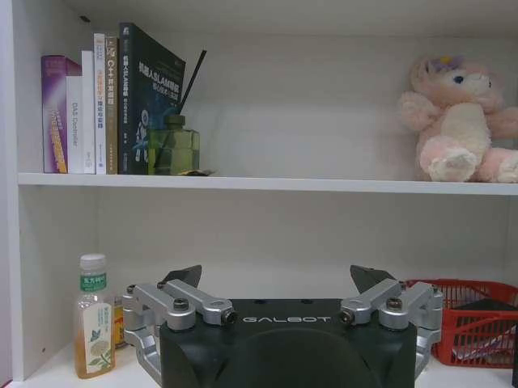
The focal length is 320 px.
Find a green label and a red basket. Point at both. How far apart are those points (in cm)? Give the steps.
Green label: at (94, 283), depth ~ 54.2 cm
Red basket: at (477, 337), depth ~ 58.2 cm
Gap in the image plane ~ 69.3 cm
Depth gap = 58.2 - 54.2 = 4.0 cm
Total distance = sqrt(gap in the image plane**2 + depth gap**2) = sqrt(69.3**2 + 4.0**2) = 69.4 cm
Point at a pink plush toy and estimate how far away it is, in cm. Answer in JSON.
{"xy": [456, 113], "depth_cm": 61.6}
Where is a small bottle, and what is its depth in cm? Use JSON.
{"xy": [94, 349], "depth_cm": 53.8}
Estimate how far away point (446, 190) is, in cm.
49.7
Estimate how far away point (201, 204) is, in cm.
74.7
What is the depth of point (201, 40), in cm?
72.0
